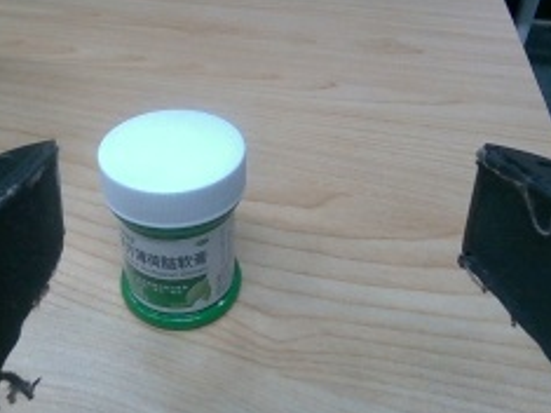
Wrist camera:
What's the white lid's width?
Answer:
0.037 meters
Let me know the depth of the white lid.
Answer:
0.136 meters
